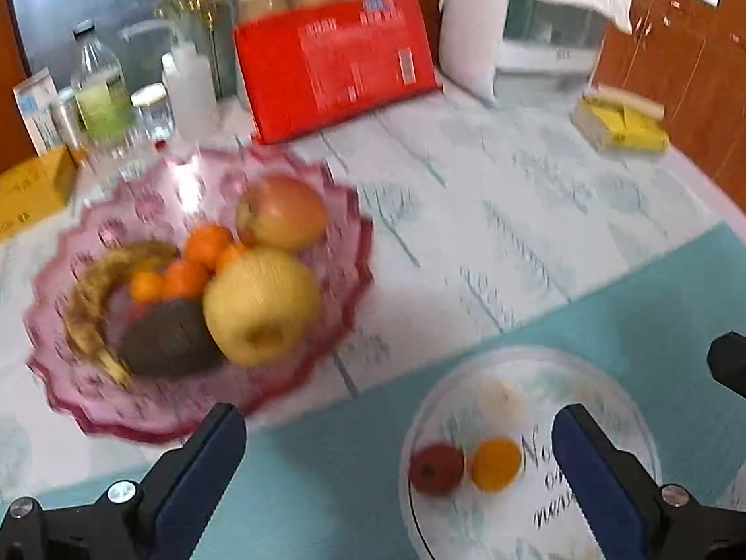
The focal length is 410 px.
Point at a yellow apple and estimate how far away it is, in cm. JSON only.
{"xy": [261, 306], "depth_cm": 21.2}
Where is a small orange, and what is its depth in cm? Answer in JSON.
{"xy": [496, 465], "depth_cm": 22.8}
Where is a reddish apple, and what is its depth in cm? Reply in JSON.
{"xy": [280, 211], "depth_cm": 27.1}
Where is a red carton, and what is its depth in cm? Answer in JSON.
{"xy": [336, 61], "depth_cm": 42.4}
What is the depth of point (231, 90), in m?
0.551
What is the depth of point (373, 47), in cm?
44.6
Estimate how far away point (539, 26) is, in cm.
46.3
